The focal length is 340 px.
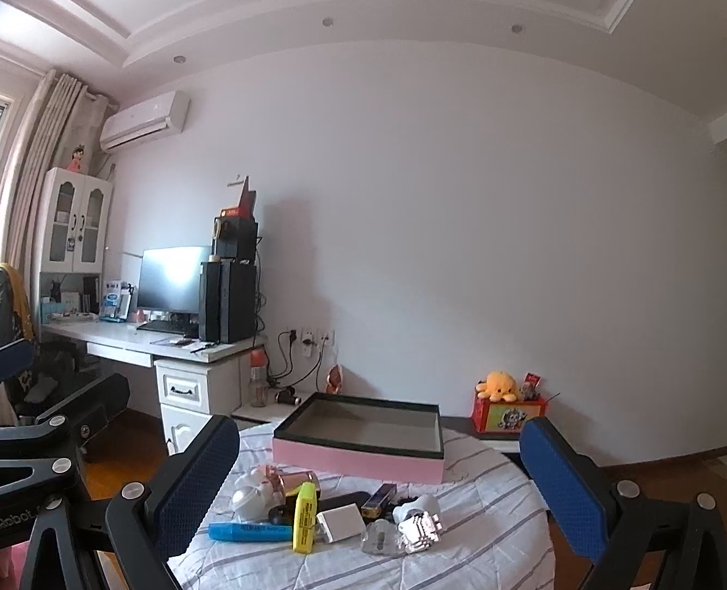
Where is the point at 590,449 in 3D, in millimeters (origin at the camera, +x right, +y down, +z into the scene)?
(1293, 854, 1442)

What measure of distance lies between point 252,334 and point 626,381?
81.33 inches

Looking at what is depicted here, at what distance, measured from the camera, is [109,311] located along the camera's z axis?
72.21 inches

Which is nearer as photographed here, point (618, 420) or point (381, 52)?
point (618, 420)

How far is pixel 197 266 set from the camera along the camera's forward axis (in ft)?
5.33

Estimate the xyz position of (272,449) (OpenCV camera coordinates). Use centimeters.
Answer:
(-15.3, 25.2, 50.2)

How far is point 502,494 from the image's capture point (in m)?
0.41

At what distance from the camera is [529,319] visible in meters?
1.53

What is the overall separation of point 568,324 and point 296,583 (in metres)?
1.69

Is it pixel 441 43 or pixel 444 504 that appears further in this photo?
pixel 441 43

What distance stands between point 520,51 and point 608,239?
4.237 feet

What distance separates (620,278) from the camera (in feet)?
4.76

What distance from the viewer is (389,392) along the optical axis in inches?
63.89

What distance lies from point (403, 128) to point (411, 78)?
14.61 inches

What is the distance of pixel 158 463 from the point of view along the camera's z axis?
1.44m

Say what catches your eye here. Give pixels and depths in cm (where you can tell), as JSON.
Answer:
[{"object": "yellow highlighter", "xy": [305, 517], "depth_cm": 32.9}, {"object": "white charger block", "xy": [340, 523], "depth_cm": 32.8}, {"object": "orange plush", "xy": [499, 386], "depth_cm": 135.6}, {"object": "blue marker", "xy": [250, 532], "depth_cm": 29.8}, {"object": "white round toy", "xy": [250, 498], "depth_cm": 34.8}, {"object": "shallow pink box", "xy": [362, 444]}]

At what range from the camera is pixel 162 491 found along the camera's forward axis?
0.06 metres

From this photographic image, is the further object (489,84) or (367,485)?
(489,84)
